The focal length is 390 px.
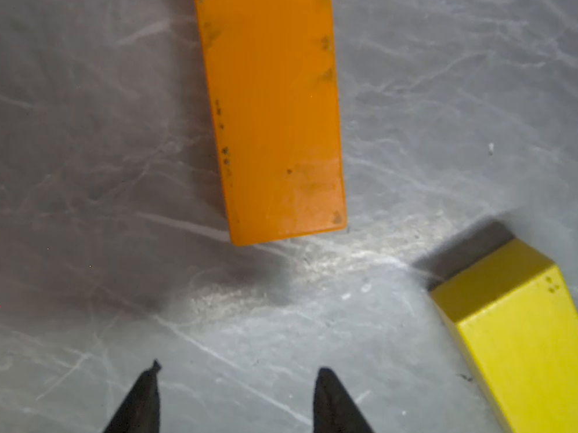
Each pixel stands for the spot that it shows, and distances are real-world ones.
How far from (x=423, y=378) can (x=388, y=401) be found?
0.043ft

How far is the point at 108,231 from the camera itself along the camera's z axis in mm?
101

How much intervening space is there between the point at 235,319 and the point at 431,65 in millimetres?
84

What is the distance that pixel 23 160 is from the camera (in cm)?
9.0

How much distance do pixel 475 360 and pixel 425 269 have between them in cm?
2.5

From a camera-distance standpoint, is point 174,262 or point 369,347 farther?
point 369,347

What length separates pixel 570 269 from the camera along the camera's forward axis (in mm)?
131

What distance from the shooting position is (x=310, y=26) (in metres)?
0.078

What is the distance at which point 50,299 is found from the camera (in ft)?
0.344

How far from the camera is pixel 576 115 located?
4.45 inches

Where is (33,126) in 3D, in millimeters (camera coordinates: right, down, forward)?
(-64, -21, 88)

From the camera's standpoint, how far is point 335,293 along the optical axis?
0.120 meters

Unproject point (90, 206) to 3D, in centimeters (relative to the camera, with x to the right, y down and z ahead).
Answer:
(-5.3, -0.3, 9.7)

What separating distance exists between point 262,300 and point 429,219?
0.171ft

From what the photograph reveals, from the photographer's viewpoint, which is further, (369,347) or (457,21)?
(369,347)

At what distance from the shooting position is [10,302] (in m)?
0.103

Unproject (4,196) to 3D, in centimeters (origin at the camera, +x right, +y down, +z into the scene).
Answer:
(-7.4, -0.5, 9.2)

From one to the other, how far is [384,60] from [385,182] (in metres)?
0.030

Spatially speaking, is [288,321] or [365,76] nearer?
[365,76]

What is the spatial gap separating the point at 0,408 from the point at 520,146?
166 mm

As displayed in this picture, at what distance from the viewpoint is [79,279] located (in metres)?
0.104
